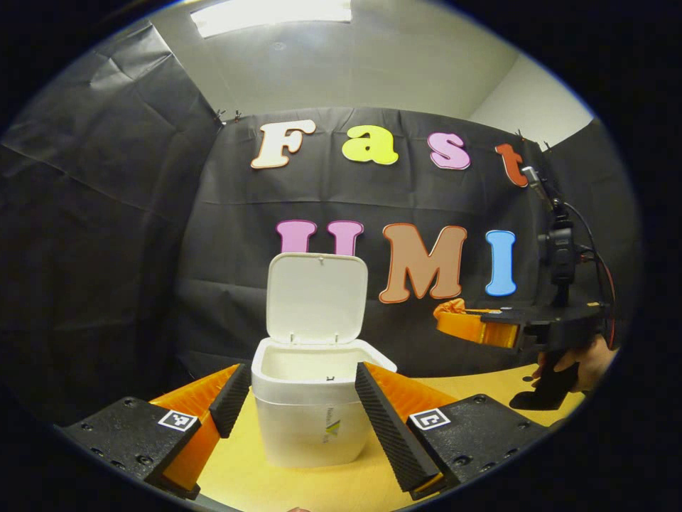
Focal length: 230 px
Operator: Seen from the camera, which is farther off, pixel x=282, y=99 or pixel x=119, y=256?
Robot: Pixel x=282, y=99 is further away.
Operator: What is the distance between the camera and pixel x=238, y=351?
Robot: Maybe 75 cm.
Operator: Of pixel x=212, y=409 and pixel x=446, y=191, which is a longer way from the camera?
Robot: Pixel x=446, y=191, it's more distant.
Operator: depth from camera for pixel x=451, y=247
Robot: Estimated at 77 cm.
Operator: Is pixel x=256, y=360 less than 60 cm from the camera? True or false?
Robot: True
Operator: need distance pixel x=282, y=99 to pixel x=238, y=351
Robot: Best guess: 200 cm.
